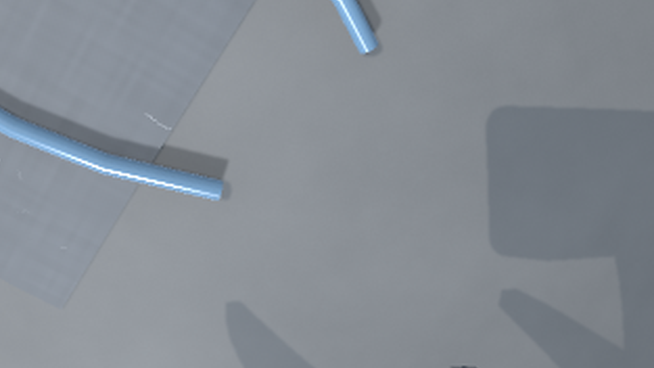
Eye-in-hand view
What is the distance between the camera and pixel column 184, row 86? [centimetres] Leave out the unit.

19.7

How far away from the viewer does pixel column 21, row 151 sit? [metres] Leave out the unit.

0.197

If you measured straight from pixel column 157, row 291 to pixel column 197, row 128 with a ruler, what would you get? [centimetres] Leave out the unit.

6.6

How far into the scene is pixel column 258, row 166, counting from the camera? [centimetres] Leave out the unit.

21.4

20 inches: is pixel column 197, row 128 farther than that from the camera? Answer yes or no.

No.

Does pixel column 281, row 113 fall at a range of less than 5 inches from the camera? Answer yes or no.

No.

